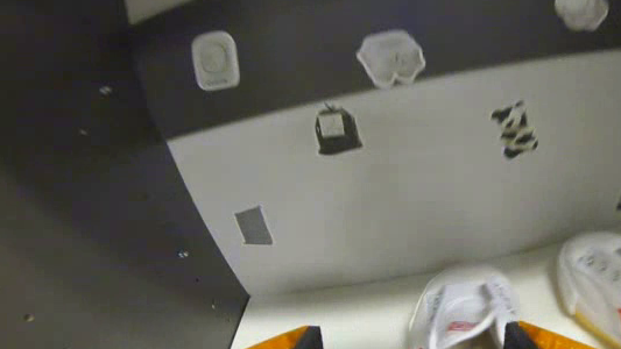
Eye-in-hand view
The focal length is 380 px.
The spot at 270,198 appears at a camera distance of 0.34 m.
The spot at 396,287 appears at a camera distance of 0.34 m.
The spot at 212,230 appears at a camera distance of 0.36 m.
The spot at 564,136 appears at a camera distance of 0.26 m.
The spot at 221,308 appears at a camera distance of 0.34 m.
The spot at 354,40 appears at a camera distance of 0.26 m.
